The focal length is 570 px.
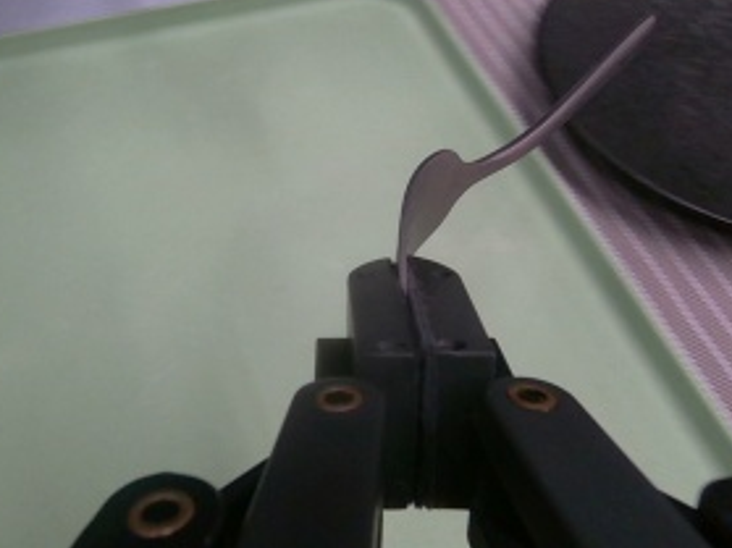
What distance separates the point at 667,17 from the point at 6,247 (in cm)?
35.9

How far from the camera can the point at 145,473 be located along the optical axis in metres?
0.190

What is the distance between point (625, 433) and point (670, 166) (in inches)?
5.05

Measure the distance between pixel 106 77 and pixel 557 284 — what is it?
240 millimetres

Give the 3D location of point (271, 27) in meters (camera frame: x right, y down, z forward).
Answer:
(-0.052, -0.136, 0.312)

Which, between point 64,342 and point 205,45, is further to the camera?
point 205,45

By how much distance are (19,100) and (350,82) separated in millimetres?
163

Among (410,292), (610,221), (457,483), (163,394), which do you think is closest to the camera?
(457,483)

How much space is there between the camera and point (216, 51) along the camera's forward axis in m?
0.300

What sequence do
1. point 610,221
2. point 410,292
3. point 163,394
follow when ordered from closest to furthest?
point 410,292
point 163,394
point 610,221

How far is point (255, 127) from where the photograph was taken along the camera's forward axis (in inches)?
10.76

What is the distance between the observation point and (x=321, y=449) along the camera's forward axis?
0.063 m

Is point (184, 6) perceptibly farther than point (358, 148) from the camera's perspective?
Yes

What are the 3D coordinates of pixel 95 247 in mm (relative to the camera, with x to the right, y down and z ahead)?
(-113, -11, 234)

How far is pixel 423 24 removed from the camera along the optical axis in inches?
12.43

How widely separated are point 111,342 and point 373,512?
0.612 feet

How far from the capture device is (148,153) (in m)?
0.261

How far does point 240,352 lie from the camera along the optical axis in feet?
0.702

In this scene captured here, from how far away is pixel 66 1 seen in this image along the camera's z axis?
31.7 cm

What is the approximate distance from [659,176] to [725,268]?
4.8 cm

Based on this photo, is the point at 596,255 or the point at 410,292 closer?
the point at 410,292

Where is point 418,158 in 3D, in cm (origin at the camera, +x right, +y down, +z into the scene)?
(2.4, -5.4, 26.9)

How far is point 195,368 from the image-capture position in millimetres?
210
